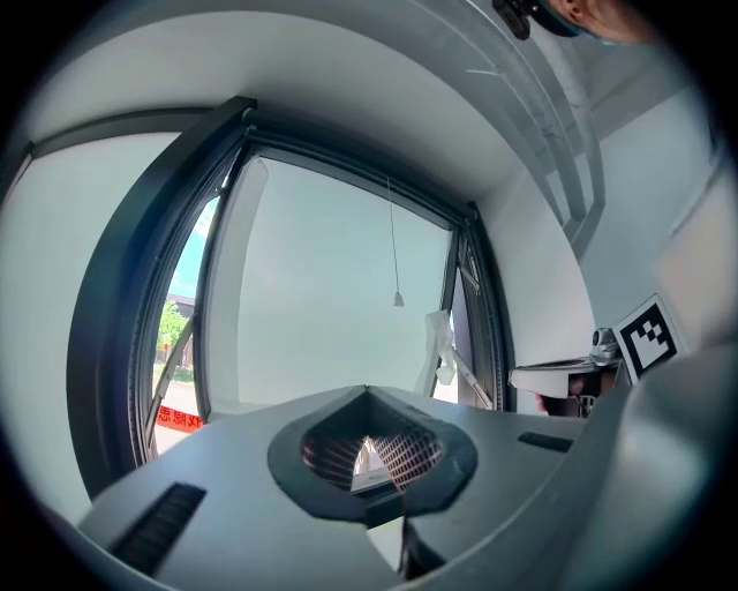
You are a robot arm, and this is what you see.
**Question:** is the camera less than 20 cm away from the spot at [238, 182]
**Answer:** no

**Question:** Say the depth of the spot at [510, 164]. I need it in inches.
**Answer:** around 17.5 in

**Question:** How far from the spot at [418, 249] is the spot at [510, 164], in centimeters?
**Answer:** around 49.1 cm

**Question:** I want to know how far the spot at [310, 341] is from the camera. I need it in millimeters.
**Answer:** around 471 mm

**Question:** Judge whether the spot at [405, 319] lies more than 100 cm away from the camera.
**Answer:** no

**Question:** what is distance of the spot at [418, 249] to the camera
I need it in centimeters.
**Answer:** around 63.3 cm

